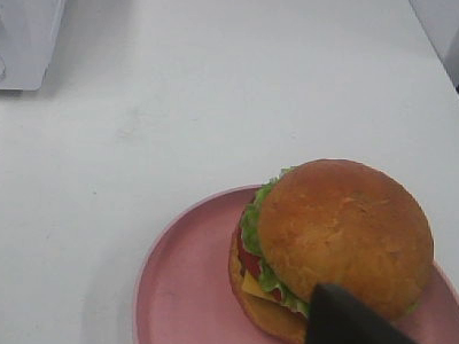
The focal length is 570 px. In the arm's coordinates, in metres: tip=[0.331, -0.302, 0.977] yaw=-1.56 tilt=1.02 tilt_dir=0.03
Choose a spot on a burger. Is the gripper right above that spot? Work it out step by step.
Burger: at (341, 233)
Where the gripper would land: below the picture
Error right in the picture ≈ 0.101 m
Error up in the picture ≈ 0.114 m
Picture right, in the arm's axes = (cos(yaw), sin(yaw)) = (cos(-1.56), sin(-1.56)) = (0.011, -1.000)
Picture up, in the arm's axes = (-sin(yaw), cos(yaw)) = (1.000, 0.011)
Move = error right * picture right + error up * picture up = 0.101 * (0.011, -1.000) + 0.114 * (1.000, 0.011) = (0.115, -0.100) m
Goal = tip + move = (0.331, -0.302) + (0.115, -0.100) = (0.446, -0.402) m
Distance to move = sqrt(0.115^2 + (-0.100)^2) = 0.152 m
Lined up (within 0.02 m)? 0.152 >= 0.02, so no
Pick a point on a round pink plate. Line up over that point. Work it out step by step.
Round pink plate: at (186, 309)
Where the gripper would land: below the picture
Error right in the picture ≈ 0.021 m
Error up in the picture ≈ 0.113 m
Picture right, in the arm's axes = (cos(yaw), sin(yaw)) = (cos(-1.56), sin(-1.56)) = (0.011, -1.000)
Picture up, in the arm's axes = (-sin(yaw), cos(yaw)) = (1.000, 0.011)
Move = error right * picture right + error up * picture up = 0.021 * (0.011, -1.000) + 0.113 * (1.000, 0.011) = (0.113, -0.020) m
Goal = tip + move = (0.331, -0.302) + (0.113, -0.020) = (0.444, -0.322) m
Distance to move = sqrt(0.113^2 + (-0.020)^2) = 0.115 m
Lined up already (within 0.02 m)? 0.115 >= 0.02, so no
